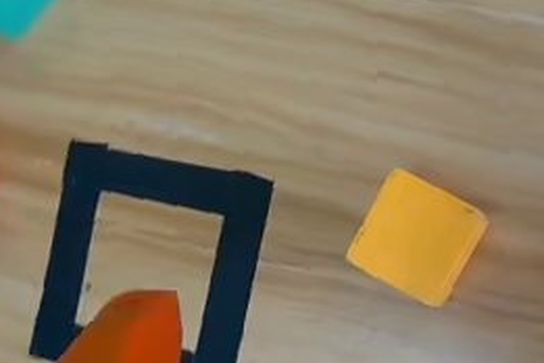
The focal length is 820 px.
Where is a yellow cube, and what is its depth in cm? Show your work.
Pixel: (415, 238)
Edges: (369, 211), (466, 264)
Size in the image = sqrt((466 - 369)^2 + (264 - 211)^2) = 111 px
Physical size ≈ 4.1 cm
Distance from the camera = focal length * physical size / size in the image = 820 * 4.1 / 111 = 30.3 cm
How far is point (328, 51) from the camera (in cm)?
35.1
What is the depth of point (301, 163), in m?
0.353
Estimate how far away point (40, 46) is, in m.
0.381
